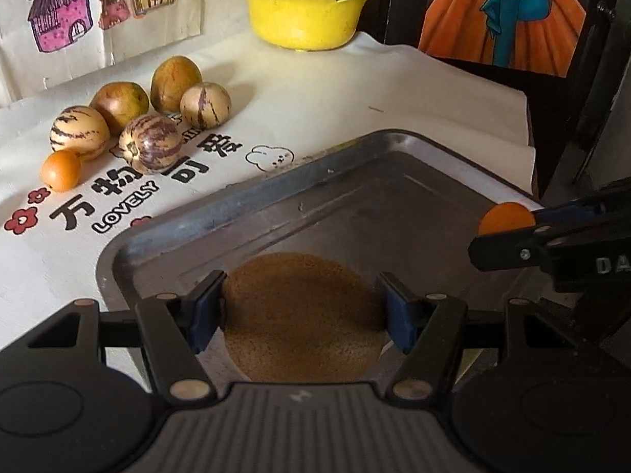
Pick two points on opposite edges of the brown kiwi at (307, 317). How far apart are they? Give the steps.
Physical size ≈ 5.3 cm
Endpoints: (225, 317), (383, 317)
Size in the image = 383 - 225 = 158 px
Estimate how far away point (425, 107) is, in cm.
44.5
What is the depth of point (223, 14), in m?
0.570
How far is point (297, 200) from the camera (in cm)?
28.7
